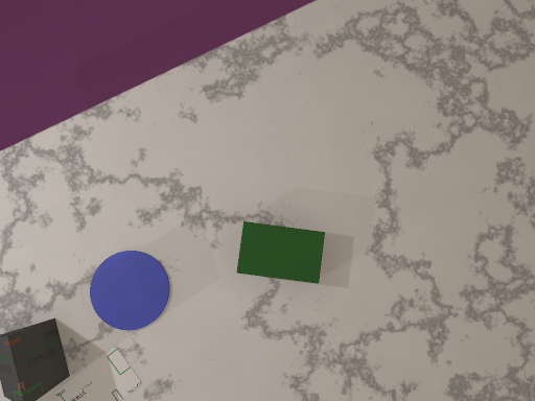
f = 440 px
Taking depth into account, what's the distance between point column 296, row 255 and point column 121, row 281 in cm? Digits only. 20.9
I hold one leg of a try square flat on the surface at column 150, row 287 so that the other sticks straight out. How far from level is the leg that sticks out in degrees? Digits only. 90
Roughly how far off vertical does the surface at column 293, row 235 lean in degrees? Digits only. 90
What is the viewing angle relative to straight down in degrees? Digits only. 6
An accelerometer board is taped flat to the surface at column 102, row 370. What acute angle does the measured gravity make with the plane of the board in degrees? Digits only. 90
